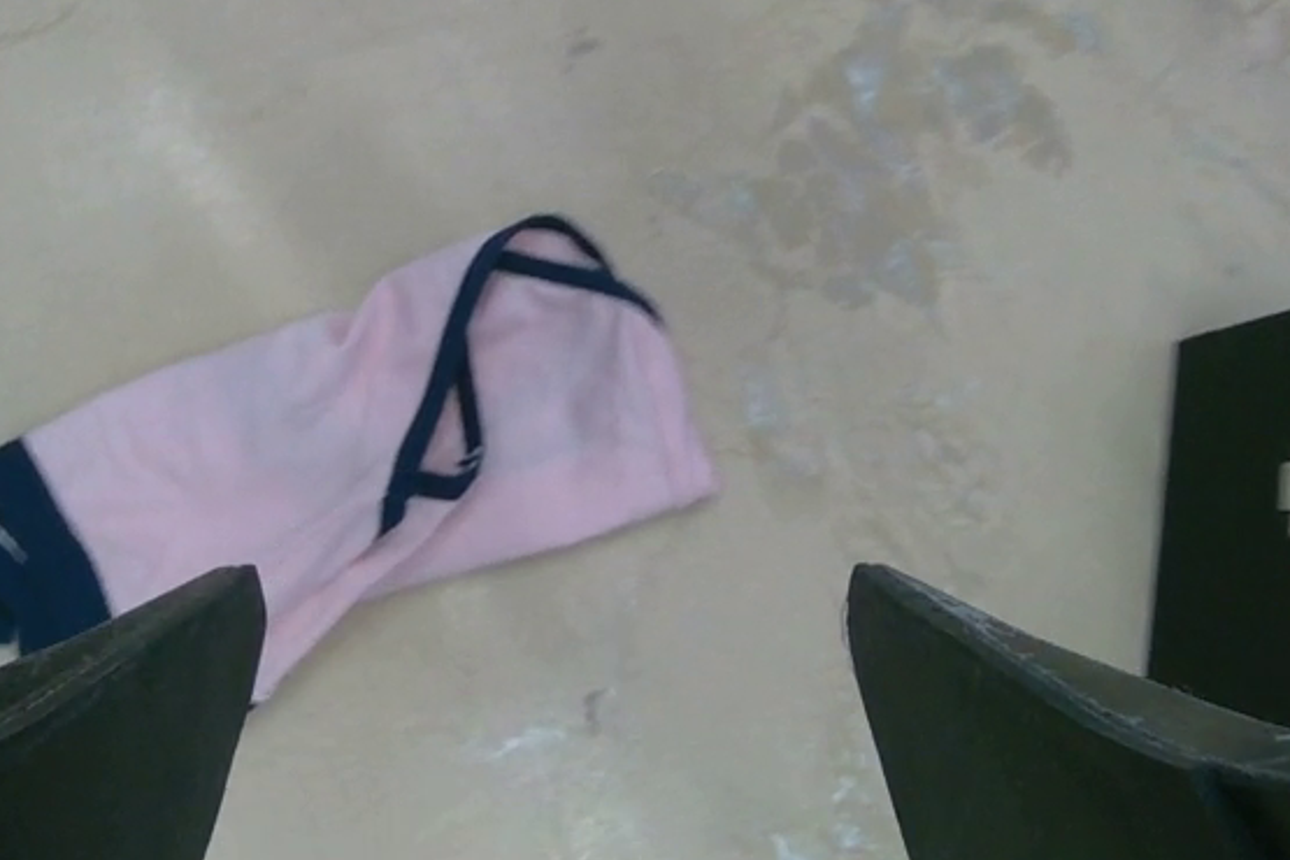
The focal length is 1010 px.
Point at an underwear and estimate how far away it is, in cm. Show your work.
Location: (435, 433)
Edges: (258, 338), (367, 597)
Size in pixels = √((367 - 258)² + (597 - 338)²) = 281 px
Actual size ≈ 8.7 cm
Depth = focal length × actual size / size in pixels = 1010 × 8.7 / 281 = 31.3 cm
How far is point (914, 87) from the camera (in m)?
0.388
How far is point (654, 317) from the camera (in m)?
0.329
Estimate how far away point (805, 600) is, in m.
0.339
